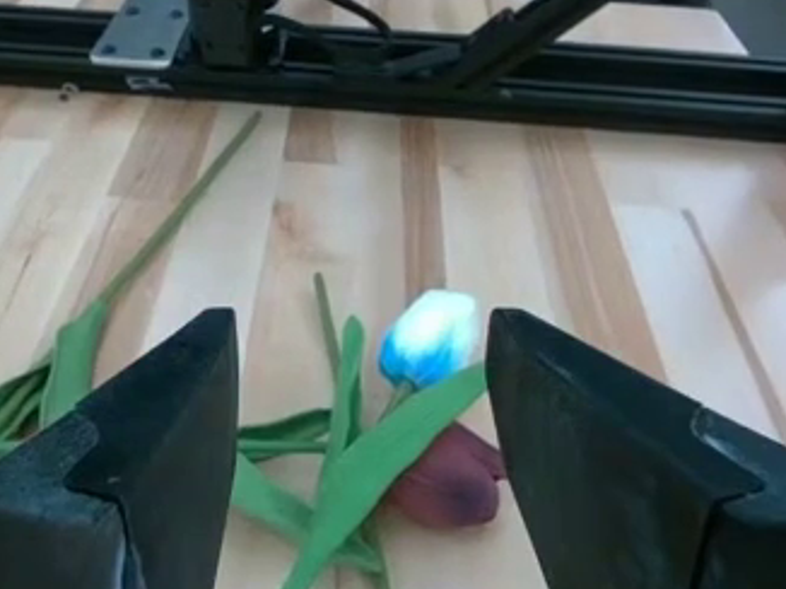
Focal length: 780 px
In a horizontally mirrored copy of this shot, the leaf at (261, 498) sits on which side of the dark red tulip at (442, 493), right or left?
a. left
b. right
b

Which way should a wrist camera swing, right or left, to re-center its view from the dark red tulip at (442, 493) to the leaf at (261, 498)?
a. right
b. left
b

